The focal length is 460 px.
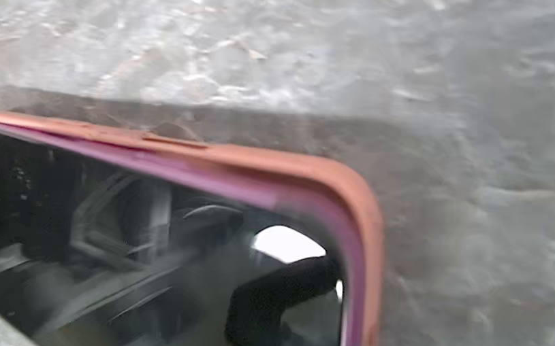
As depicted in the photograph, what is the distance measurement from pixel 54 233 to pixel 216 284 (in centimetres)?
6.1

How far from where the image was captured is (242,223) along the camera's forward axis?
0.325 feet

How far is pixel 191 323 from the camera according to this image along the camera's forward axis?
0.115 m

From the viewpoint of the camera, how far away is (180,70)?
0.119 m

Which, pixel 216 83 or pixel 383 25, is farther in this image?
pixel 216 83

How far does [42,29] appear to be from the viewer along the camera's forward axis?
0.462 ft

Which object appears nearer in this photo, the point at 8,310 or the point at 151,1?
the point at 151,1

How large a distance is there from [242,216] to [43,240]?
7.8cm

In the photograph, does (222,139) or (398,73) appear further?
(222,139)

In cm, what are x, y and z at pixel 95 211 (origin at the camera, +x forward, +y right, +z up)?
(12.4, -5.0, -1.0)

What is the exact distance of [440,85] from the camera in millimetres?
90

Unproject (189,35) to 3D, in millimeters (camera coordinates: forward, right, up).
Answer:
(115, -23, 33)

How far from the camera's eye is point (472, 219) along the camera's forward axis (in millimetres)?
94

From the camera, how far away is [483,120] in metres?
0.088

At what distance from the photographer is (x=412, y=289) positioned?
0.103m

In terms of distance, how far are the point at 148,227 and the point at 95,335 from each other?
0.153ft

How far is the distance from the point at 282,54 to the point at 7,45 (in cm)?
10.8
